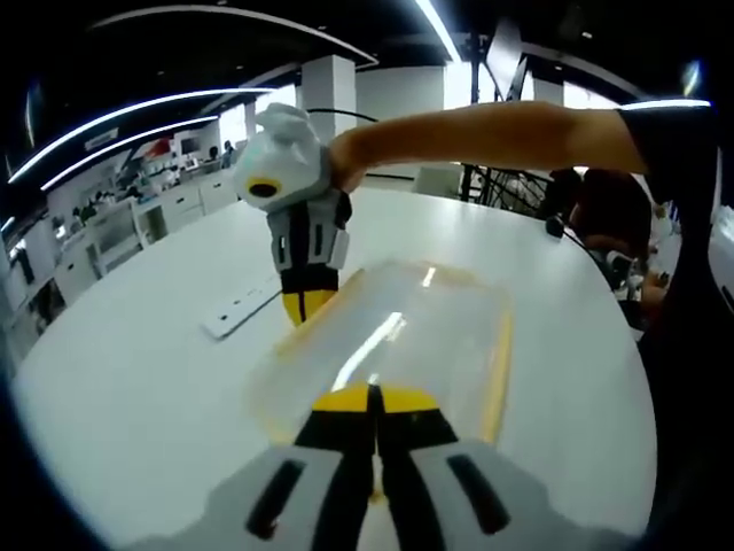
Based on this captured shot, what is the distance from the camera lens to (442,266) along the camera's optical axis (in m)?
0.388

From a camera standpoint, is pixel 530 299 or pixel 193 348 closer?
pixel 193 348

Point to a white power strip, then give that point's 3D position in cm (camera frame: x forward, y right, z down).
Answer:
(241, 311), at (29.2, -17.6, 5.0)

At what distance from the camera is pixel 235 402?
0.183m

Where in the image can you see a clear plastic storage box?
(400, 344)

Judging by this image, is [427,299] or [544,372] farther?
[427,299]

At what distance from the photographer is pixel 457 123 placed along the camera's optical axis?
18.2 cm

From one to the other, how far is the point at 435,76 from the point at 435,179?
3.327m

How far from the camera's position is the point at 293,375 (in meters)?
0.218

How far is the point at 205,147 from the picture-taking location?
4707 millimetres

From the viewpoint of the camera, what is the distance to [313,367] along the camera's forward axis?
0.226 metres

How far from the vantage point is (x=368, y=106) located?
4262 mm

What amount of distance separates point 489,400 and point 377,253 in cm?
30.6

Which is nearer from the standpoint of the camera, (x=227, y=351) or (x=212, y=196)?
(x=227, y=351)

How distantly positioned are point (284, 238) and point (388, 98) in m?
5.291

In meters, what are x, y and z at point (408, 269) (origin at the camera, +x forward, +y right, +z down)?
(0.384, 0.061, -0.009)

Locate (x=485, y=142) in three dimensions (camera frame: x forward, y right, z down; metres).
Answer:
(0.181, 0.106, -0.122)

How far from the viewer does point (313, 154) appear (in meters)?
0.173

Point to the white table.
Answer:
(138,389)

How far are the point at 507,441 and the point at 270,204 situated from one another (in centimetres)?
30.0
